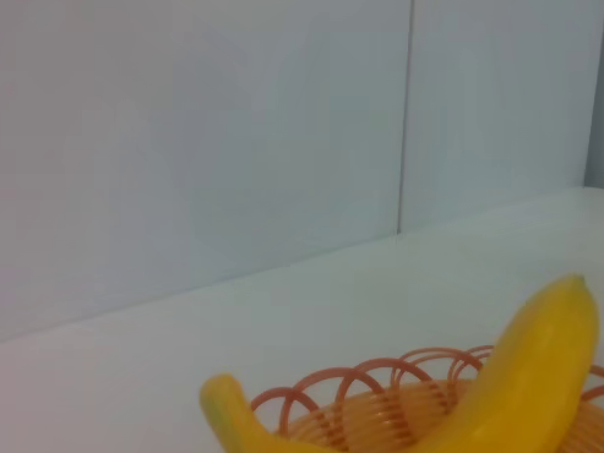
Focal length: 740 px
Not the pixel distance, the real one: how far is the spot at pixel (178, 348) from the spot at pixel (102, 180) (meters)? Leave out the unit. Answer: 0.115
The spot at pixel (354, 261) vs the spot at pixel (178, 348), which is nearer the lens? Answer: spot at pixel (178, 348)
whether the spot at pixel (102, 180) is farther from the viewer than the spot at pixel (594, 145)
(Y/N) Answer: N
I want to know how far the spot at pixel (398, 169) is from the camera. Give it in meters. Leave out the unit. Answer: 0.669
Quick check: how far is the spot at pixel (436, 116) from the spot at pixel (594, 145) (meters)? Leave out the unit. Answer: 0.341
Looking at this photo, what's the depth of the spot at pixel (205, 165) (meters)? Leave out the unit. Answer: 0.517
How far away does the spot at pixel (436, 116) sit from the point where this was shot (meters)? Leave out the unit. Answer: 0.691
How far is the spot at pixel (354, 261) from the spot at pixel (398, 169) (meters)? Leave out the unit. Answer: 0.109
